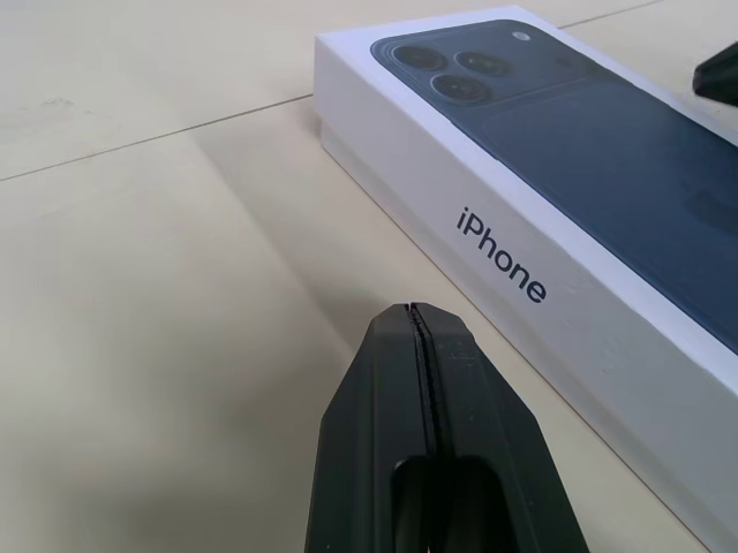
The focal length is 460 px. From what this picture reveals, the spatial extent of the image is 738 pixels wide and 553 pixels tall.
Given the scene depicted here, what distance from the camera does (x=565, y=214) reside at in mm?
100

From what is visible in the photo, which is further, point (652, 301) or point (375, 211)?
point (375, 211)

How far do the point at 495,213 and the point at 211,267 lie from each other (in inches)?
3.13

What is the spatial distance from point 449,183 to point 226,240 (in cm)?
6.8

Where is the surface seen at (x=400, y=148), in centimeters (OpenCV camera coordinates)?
(0.9, -3.6, 12.8)

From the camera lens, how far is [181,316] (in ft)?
0.392

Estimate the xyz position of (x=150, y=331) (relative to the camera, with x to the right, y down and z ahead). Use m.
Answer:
(-0.055, 0.014, 0.116)

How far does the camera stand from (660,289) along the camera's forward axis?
3.62 inches

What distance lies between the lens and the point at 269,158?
165mm

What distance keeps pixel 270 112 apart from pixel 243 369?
0.377 feet

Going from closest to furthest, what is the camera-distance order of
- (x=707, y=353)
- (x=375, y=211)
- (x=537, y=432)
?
(x=537, y=432) → (x=707, y=353) → (x=375, y=211)

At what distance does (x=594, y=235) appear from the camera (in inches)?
3.85

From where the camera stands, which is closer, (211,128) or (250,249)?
(250,249)

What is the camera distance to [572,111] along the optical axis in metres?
0.128

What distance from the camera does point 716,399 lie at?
8.3 centimetres

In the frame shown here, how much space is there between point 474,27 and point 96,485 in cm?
17.0

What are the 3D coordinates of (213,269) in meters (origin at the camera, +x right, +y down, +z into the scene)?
(-0.044, -0.002, 0.131)

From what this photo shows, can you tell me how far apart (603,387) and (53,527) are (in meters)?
0.117

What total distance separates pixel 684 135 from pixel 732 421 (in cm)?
8.6

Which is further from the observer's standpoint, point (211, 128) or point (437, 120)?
point (211, 128)

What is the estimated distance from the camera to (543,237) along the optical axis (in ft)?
0.321

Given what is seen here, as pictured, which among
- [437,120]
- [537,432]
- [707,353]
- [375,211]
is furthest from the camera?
[375,211]

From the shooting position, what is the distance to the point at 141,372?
10.8 cm
